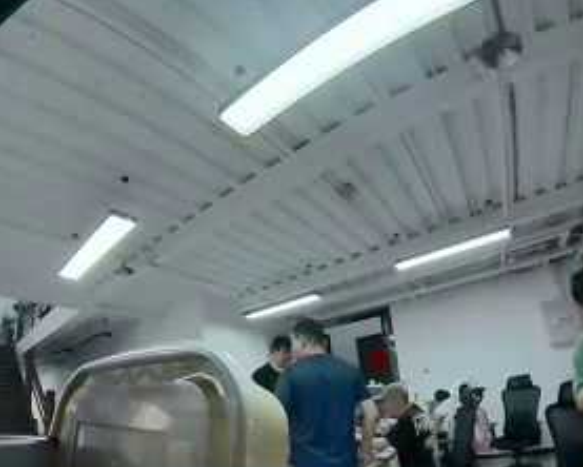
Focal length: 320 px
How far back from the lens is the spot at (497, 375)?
3.843 m

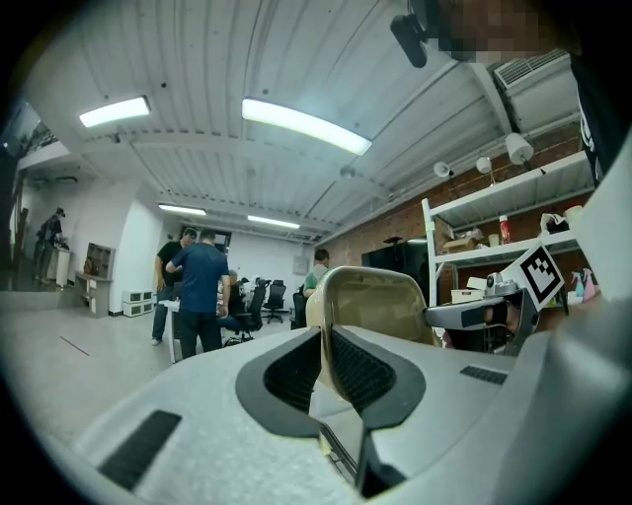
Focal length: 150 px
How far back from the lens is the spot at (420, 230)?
1.897 m

